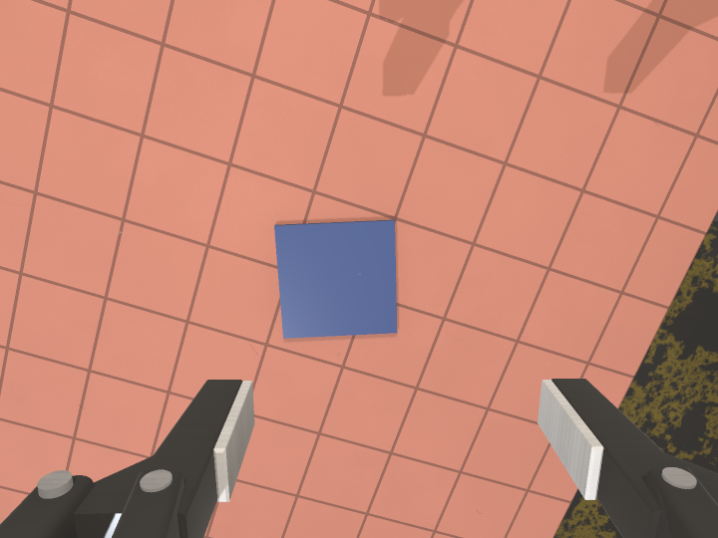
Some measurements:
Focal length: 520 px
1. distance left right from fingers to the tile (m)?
left by 0.016
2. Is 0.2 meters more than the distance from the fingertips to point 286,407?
yes
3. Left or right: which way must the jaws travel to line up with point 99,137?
left
